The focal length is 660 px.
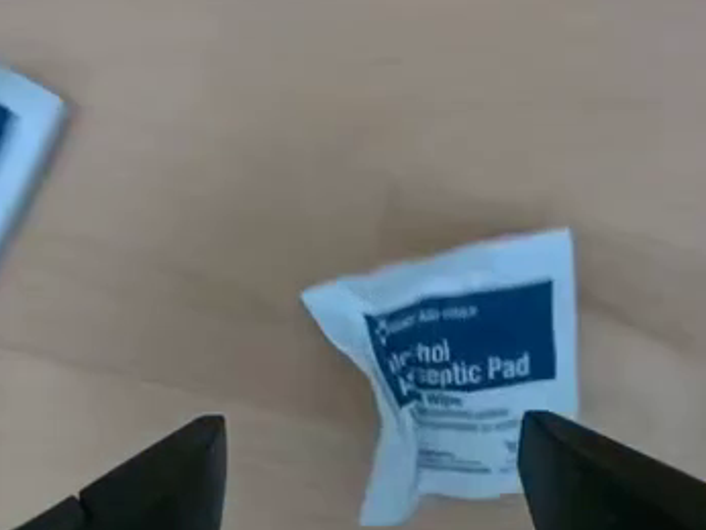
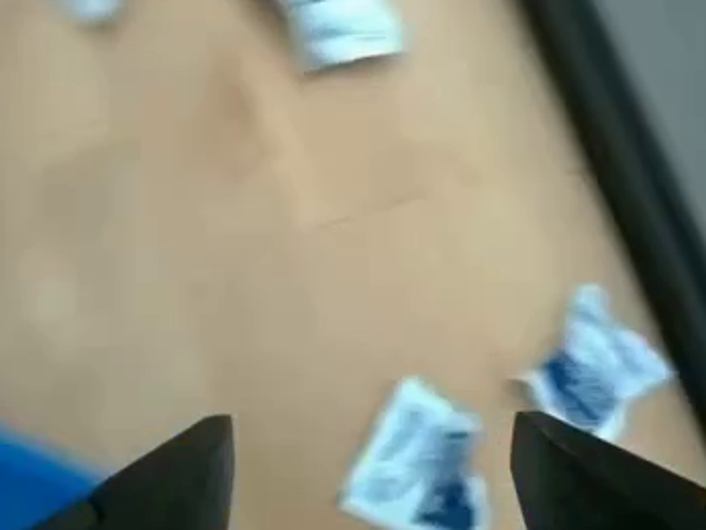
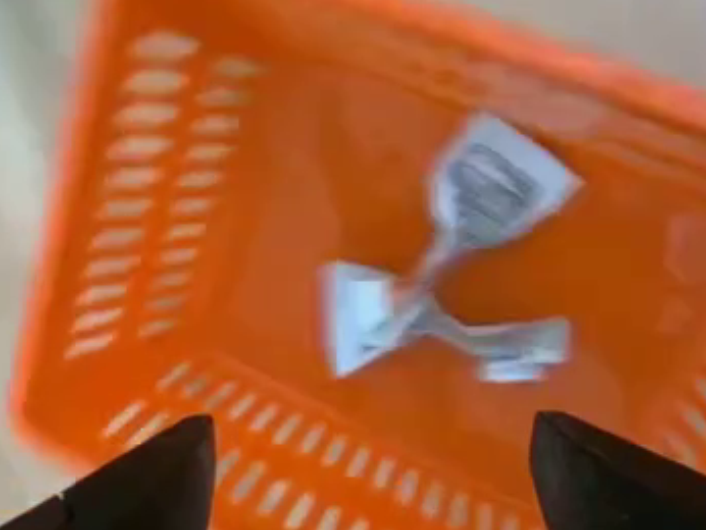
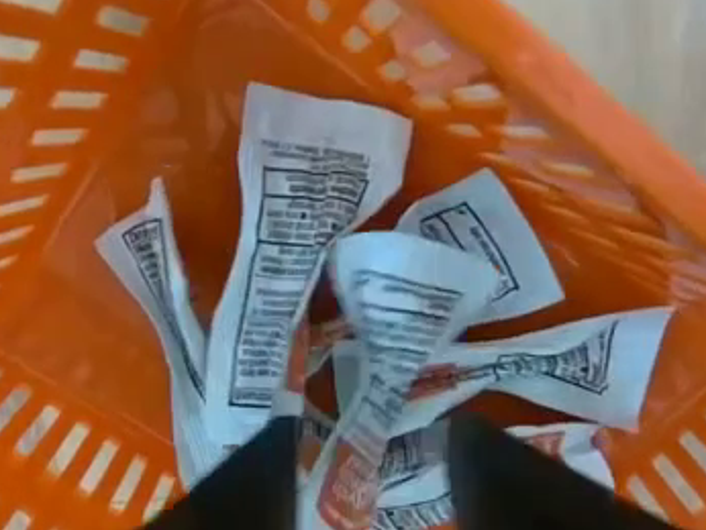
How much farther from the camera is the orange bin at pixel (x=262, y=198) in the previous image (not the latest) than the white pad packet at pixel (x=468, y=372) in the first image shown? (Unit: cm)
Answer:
5.5
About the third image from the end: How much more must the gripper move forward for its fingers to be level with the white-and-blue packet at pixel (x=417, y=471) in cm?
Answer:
8.7
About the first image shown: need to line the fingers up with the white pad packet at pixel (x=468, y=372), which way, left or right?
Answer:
right
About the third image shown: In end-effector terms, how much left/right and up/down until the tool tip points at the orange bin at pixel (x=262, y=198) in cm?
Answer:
2.2 to the left, then 2.6 up
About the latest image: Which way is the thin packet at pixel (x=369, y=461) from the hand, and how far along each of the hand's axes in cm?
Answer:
0.1 to the right, then 0.8 down, then 0.5 forward
